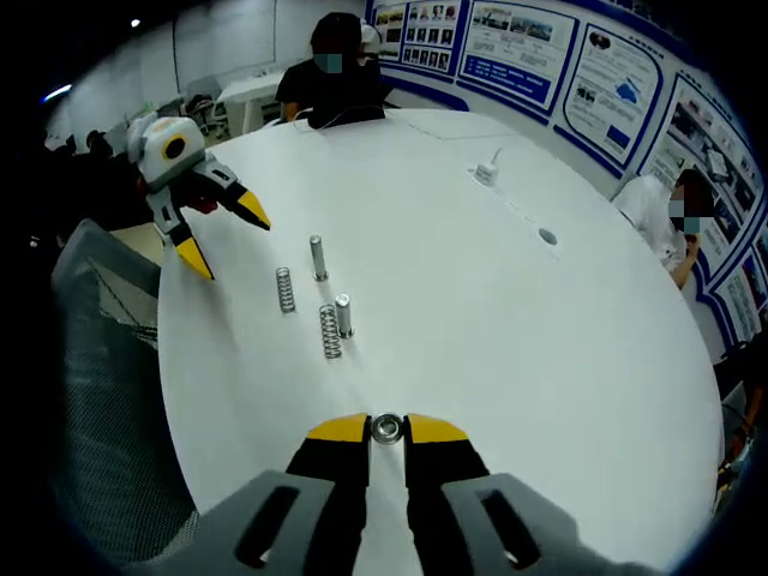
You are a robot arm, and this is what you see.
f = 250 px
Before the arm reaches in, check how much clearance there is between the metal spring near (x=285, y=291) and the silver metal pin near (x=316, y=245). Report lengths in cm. 3
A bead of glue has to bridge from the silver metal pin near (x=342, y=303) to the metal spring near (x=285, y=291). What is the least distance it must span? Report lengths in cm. 6
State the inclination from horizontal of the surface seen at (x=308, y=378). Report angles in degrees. 0
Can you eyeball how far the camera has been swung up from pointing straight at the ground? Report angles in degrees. 36
